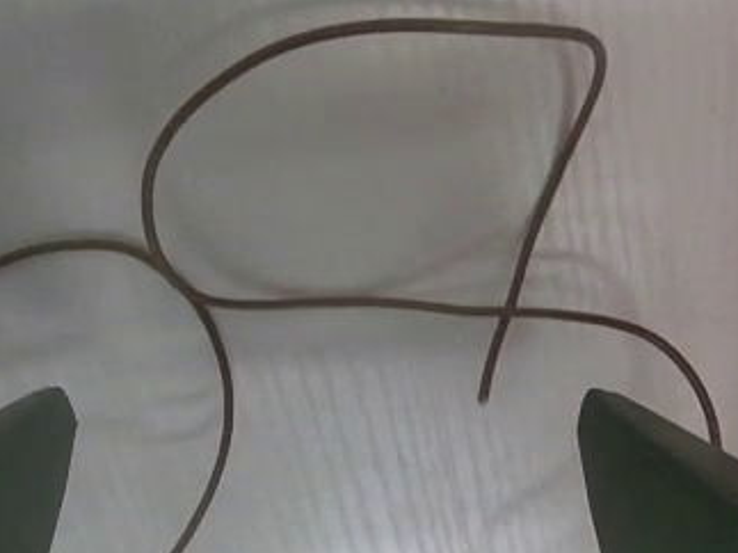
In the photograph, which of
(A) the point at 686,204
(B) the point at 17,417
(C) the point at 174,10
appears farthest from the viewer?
(A) the point at 686,204

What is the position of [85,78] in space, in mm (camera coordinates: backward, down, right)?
(-154, -35, -49)

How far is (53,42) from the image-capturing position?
152mm

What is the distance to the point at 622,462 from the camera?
0.130 metres

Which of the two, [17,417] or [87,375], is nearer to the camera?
[17,417]

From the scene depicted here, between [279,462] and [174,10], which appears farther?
[279,462]

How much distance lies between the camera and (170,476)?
7.27 inches

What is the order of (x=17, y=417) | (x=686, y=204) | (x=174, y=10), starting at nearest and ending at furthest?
(x=17, y=417) < (x=174, y=10) < (x=686, y=204)

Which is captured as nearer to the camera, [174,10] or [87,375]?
[174,10]

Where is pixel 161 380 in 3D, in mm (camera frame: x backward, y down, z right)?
(-176, 21, -41)

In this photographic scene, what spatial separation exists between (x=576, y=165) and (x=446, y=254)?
29 mm

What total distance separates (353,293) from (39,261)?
60 mm

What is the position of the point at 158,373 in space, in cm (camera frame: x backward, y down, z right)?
(-17.6, 1.9, -4.2)

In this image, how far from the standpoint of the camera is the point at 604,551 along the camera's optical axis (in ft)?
0.454

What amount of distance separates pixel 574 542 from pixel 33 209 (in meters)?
0.136

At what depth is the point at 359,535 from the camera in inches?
7.66

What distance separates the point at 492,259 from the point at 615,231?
0.079ft

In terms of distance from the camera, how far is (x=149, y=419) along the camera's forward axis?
179 millimetres

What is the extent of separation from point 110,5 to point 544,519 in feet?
0.451

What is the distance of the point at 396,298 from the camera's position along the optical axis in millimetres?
174

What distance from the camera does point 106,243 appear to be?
0.532 ft

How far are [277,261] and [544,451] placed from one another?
0.233 ft

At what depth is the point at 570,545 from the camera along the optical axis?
20.0cm
